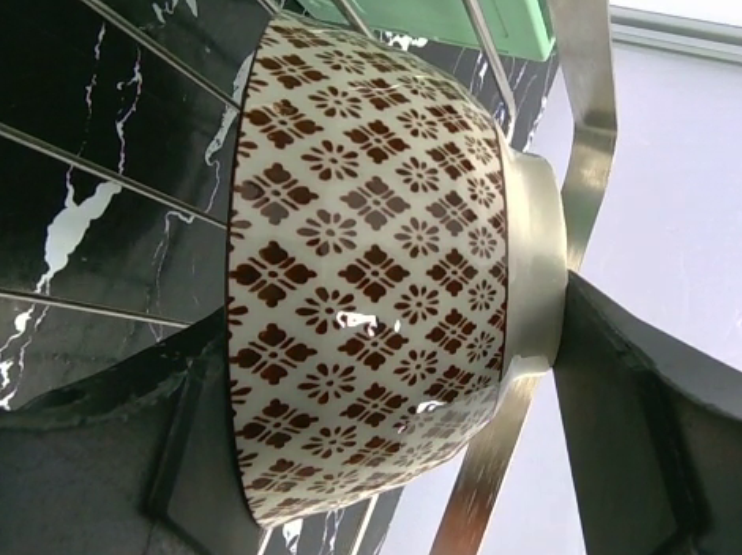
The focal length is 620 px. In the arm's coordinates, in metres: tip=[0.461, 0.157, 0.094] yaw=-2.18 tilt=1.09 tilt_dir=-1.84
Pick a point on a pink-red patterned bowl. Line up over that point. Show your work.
Pink-red patterned bowl: at (397, 283)
Going straight down, the gripper lands at: (172, 196)
Error right in the image ≈ -0.036 m, ignoring height (the point only appears right of the landing spot because of the viewpoint)
Error up in the image ≈ 0.033 m, ignoring height (the point only appears below the landing spot because of the viewpoint)
Image right, in the arm's axes = (cos(yaw), sin(yaw)) = (cos(-2.18), sin(-2.18)) = (-0.572, -0.820)
Image up, in the arm's axes = (-sin(yaw), cos(yaw)) = (0.820, -0.572)
Move = error right × image right + error up × image up = -0.036 × (-0.572, -0.820) + 0.033 × (0.820, -0.572) = (0.048, 0.011) m
New position = tip + move = (0.461, 0.157) + (0.048, 0.011) = (0.509, 0.168) m
Length of the move = √(0.048² + 0.011²) = 0.049 m
Lined up before the move (within 0.02 m)? 0.049 ≥ 0.02, so no
